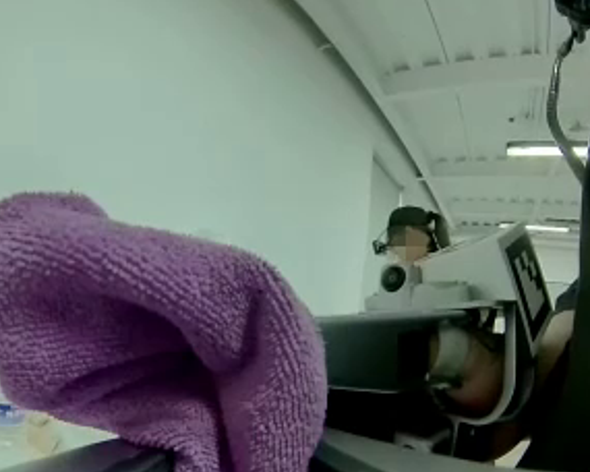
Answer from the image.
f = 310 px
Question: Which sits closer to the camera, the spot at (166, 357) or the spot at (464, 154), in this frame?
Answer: The spot at (166, 357).

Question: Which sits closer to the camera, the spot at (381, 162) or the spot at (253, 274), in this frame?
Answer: The spot at (253, 274).

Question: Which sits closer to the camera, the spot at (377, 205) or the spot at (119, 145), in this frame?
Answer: The spot at (119, 145).

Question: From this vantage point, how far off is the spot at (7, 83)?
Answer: 0.615 meters.

